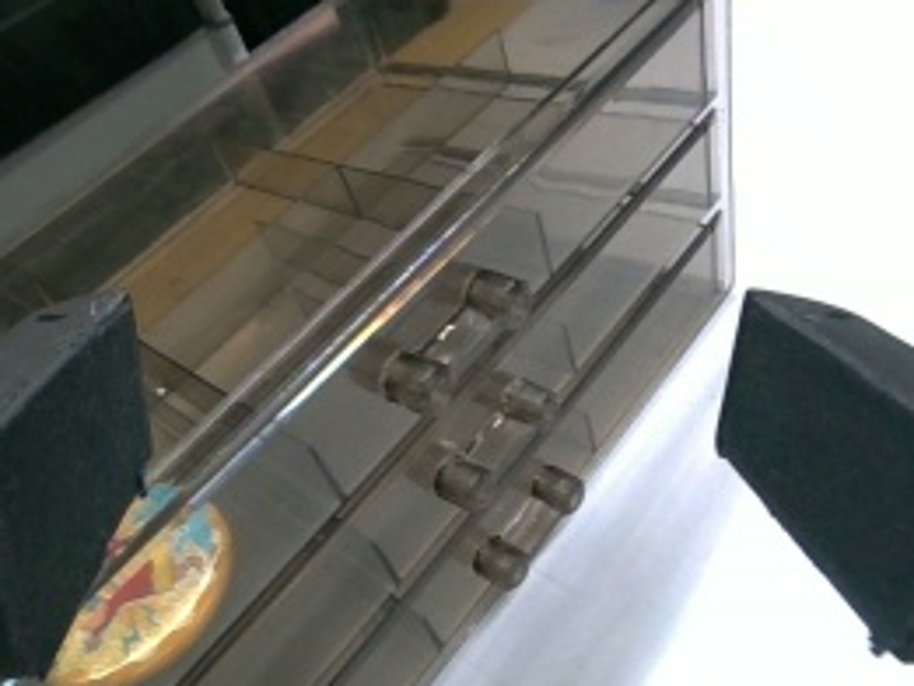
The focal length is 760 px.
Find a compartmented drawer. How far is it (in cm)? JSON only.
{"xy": [414, 239], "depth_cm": 14.6}
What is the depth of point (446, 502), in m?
0.175
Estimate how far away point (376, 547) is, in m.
0.163
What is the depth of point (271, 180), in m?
0.258
